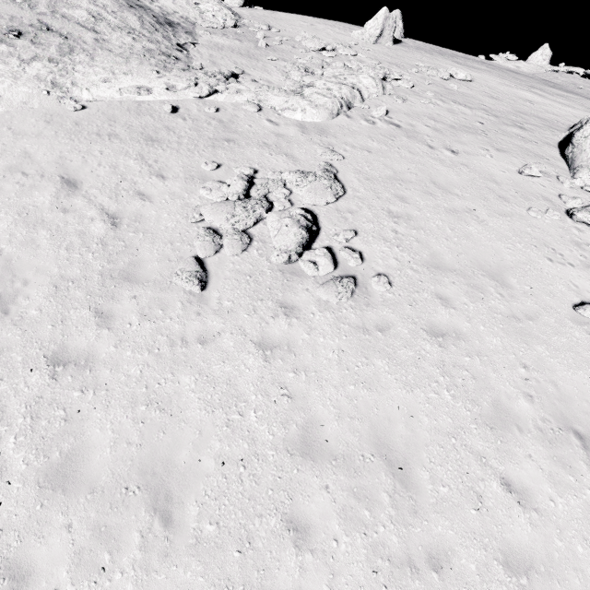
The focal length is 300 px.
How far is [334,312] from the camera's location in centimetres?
739

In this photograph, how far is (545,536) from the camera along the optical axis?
526 centimetres

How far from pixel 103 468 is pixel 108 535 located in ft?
3.21

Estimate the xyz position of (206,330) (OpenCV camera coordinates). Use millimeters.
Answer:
(-2031, 810, 6734)

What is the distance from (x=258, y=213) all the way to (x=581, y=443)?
9.38 metres

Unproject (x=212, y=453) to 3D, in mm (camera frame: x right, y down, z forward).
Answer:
(-1519, 2910, 5430)

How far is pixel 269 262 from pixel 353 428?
15.0 feet

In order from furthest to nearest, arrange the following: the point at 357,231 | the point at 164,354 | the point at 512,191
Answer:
1. the point at 512,191
2. the point at 357,231
3. the point at 164,354

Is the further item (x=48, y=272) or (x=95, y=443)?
(x=48, y=272)

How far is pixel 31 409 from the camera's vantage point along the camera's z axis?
18.0 feet

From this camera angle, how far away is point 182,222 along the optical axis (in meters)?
8.57

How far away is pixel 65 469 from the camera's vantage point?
5.07 metres

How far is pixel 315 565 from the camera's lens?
4.76 m

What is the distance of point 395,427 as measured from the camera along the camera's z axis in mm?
5992

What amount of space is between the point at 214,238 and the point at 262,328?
10.00ft

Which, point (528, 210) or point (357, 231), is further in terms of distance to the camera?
point (528, 210)

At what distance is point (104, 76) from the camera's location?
41.2 feet

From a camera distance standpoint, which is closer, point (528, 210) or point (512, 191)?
point (528, 210)

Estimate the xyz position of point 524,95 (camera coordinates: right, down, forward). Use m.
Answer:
(15.59, -13.58, 20.08)

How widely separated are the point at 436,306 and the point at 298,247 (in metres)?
3.98

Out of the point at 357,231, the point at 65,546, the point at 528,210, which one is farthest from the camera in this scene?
the point at 528,210

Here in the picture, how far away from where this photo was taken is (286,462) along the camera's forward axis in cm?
548

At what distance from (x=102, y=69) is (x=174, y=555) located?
17223mm
